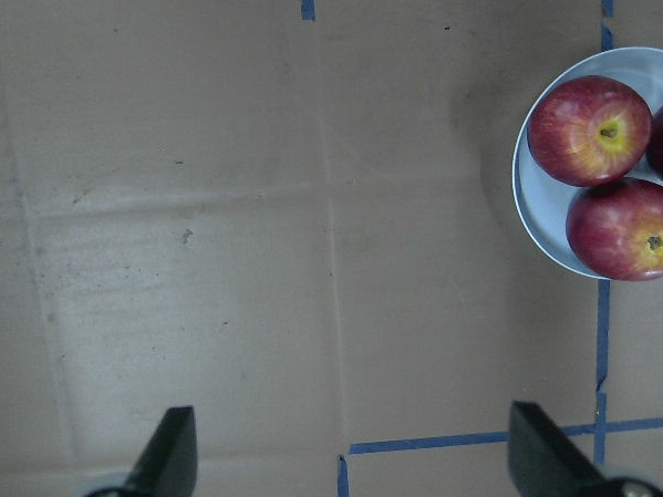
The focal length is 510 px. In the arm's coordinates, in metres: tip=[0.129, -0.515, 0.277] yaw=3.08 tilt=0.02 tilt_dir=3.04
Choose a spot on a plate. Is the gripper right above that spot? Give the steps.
Plate: pixel (544, 198)
Going straight down, the gripper lands at: (322, 266)
Offset right in the picture ≈ 0.182 m
Offset up in the picture ≈ 0.054 m
Picture right, in the arm's axes = (cos(yaw), sin(yaw)) = (cos(3.08), sin(3.08)) = (-0.998, 0.062)
Picture up, in the arm's axes = (-sin(yaw), cos(yaw)) = (-0.062, -0.998)
Move = offset right × picture right + offset up × picture up = 0.182 × (-0.998, 0.062) + 0.054 × (-0.062, -0.998) = (-0.185, -0.043) m
Goal = tip + move = (0.129, -0.515) + (-0.185, -0.043) = (-0.056, -0.558) m
Length of the move = √((-0.185)² + (-0.043)²) = 0.190 m
Lined up (within 0.02 m)? 0.190 ≥ 0.02, so no
